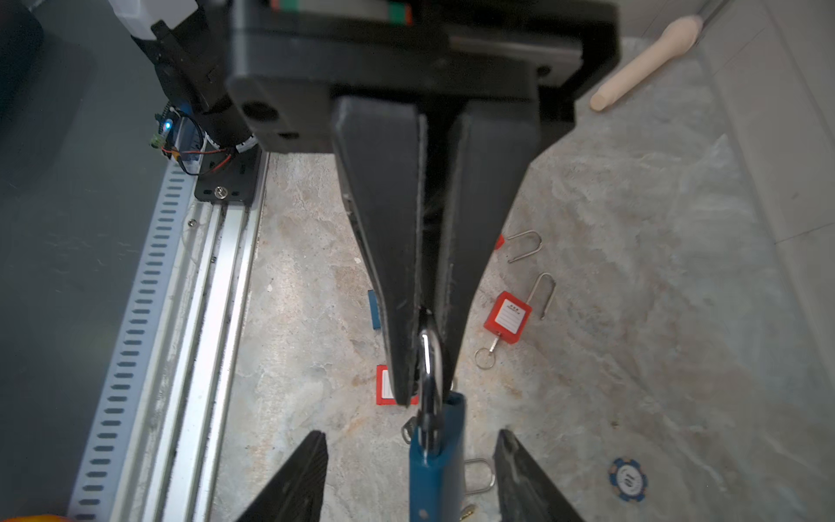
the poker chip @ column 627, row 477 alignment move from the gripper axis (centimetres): right by 24.9, then down by 23.4
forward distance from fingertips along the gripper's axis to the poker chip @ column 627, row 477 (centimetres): 13.1
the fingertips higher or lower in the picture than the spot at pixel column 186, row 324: lower
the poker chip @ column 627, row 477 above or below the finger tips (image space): below
